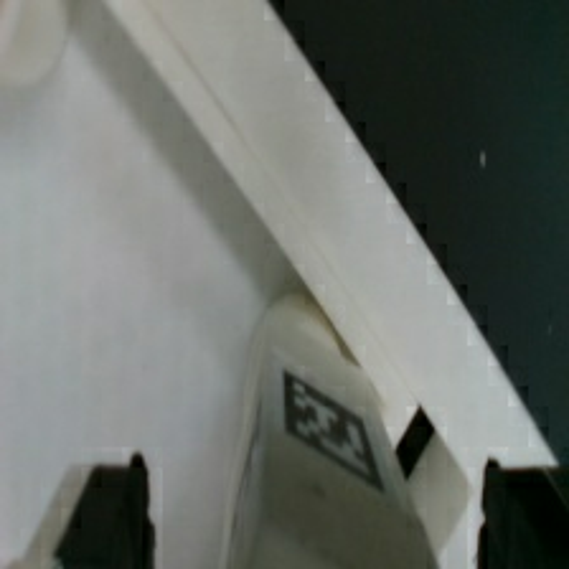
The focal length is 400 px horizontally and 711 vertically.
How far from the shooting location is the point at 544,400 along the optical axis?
15.1 centimetres

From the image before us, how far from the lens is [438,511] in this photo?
130 millimetres

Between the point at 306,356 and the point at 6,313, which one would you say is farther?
the point at 6,313

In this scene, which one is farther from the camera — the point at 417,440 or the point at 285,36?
the point at 417,440

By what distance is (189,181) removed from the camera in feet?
0.448

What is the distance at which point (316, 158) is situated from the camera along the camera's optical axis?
11.1cm

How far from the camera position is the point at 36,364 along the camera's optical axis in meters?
0.141

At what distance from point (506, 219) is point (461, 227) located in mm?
16

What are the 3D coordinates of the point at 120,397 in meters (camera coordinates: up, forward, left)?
(-0.024, 0.144, 0.060)

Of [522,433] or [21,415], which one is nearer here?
[522,433]

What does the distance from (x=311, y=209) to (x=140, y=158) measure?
0.061 metres

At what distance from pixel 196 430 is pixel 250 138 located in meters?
0.068

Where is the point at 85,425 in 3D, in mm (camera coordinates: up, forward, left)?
(-29, 144, 73)

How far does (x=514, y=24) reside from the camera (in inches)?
5.38

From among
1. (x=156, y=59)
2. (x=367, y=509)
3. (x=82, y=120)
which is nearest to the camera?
(x=367, y=509)

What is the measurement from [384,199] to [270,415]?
0.054 metres

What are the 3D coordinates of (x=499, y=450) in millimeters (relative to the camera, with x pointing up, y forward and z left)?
(-29, 122, -64)

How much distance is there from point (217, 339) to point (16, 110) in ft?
0.256

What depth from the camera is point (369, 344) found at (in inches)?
4.63

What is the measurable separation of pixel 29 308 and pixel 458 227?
0.151 meters

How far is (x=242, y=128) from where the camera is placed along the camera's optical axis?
11.0 cm

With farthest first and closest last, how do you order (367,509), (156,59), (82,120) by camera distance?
(82,120)
(156,59)
(367,509)

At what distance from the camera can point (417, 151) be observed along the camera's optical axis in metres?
0.140
